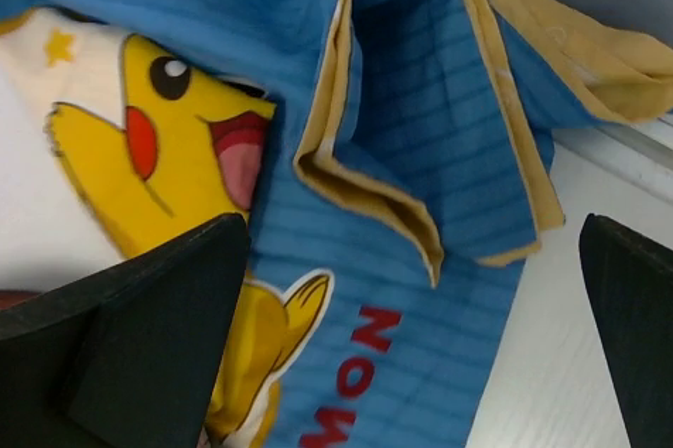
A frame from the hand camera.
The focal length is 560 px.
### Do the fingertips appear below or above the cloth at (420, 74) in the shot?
below

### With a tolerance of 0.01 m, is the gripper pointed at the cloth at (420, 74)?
no

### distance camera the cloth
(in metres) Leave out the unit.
0.240

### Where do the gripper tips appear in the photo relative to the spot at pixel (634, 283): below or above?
above

